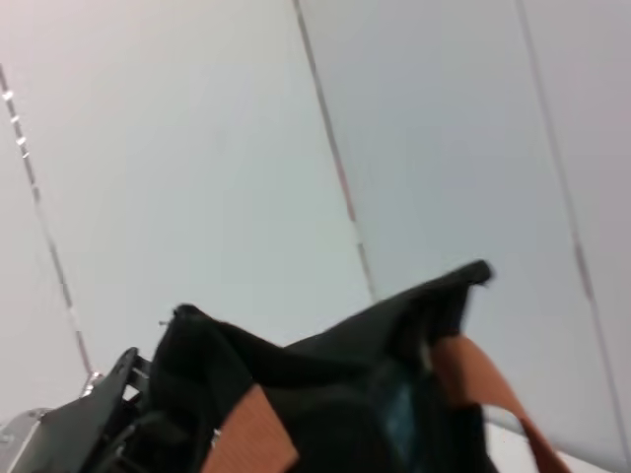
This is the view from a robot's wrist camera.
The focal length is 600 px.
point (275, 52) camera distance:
858 mm.
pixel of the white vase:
White vase not found.
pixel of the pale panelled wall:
(247, 148)
